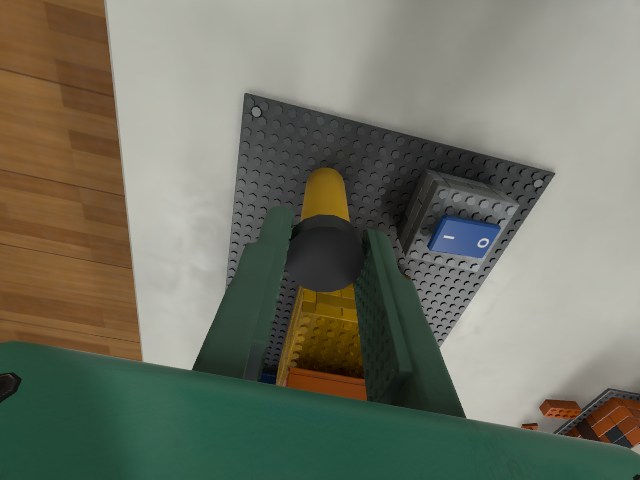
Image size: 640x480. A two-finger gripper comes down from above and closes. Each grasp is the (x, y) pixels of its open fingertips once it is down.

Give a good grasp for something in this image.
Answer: [[422, 263], [482, 161]]

